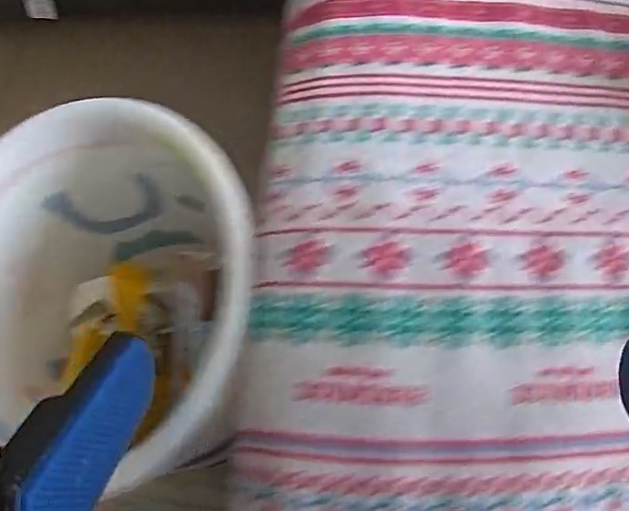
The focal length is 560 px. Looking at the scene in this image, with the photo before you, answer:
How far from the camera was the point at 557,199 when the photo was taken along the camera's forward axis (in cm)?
19.6

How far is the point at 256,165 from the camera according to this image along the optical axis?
588 mm

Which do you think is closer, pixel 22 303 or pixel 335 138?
pixel 335 138

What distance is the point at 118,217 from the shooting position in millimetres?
340

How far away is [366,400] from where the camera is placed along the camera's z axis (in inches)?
7.00

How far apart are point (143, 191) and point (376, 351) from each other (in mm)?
194

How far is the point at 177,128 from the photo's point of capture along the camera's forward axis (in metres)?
0.24

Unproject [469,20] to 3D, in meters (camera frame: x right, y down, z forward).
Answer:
(0.070, -0.107, 0.233)

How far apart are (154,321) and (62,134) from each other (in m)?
0.12

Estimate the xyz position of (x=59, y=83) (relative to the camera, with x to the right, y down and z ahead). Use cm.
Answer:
(-34.9, -21.6, 67.0)

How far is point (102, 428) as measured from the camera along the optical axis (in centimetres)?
9.1

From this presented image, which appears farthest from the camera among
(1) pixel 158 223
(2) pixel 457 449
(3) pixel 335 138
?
(1) pixel 158 223

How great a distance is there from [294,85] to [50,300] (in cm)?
21.3

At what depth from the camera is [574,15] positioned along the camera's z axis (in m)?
0.23

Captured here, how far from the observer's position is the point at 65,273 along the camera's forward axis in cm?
33.7

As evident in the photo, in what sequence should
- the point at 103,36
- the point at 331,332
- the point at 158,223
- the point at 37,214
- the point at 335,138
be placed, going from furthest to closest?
the point at 103,36 → the point at 158,223 → the point at 37,214 → the point at 335,138 → the point at 331,332

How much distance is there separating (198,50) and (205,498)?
524 millimetres

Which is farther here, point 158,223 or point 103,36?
point 103,36

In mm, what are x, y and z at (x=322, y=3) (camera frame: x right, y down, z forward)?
(2, -121, 250)

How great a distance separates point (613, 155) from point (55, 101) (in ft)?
2.21

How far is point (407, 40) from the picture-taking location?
0.756 ft

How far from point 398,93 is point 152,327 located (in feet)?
0.62

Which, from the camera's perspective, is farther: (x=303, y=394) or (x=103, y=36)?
(x=103, y=36)
